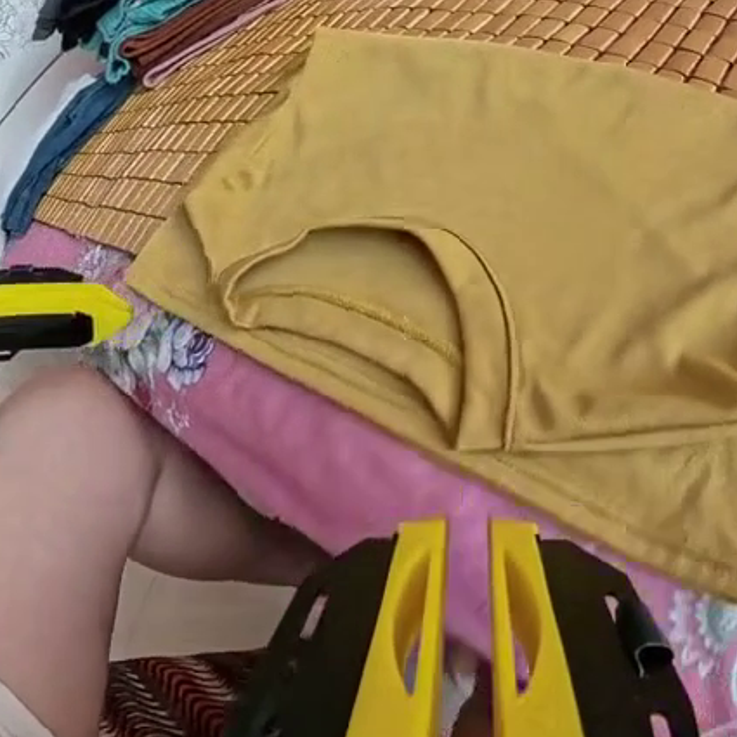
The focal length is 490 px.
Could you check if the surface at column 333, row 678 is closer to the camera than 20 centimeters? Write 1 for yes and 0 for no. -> 1
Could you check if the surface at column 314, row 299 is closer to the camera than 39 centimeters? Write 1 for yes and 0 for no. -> 1
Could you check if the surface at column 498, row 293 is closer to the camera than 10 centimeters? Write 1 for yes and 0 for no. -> 0
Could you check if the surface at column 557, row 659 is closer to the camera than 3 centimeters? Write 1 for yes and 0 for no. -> 0
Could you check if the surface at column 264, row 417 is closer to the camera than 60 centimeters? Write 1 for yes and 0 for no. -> 1
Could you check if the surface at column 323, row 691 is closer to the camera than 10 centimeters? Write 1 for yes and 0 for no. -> 1
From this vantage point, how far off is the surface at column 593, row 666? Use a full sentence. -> As far as I can tell, the surface at column 593, row 666 is 6.2 centimeters from the camera.
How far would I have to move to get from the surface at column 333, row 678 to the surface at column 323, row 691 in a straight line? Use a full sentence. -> In the real scene, the surface at column 333, row 678 and the surface at column 323, row 691 are separated by 0.3 centimeters, point to point.
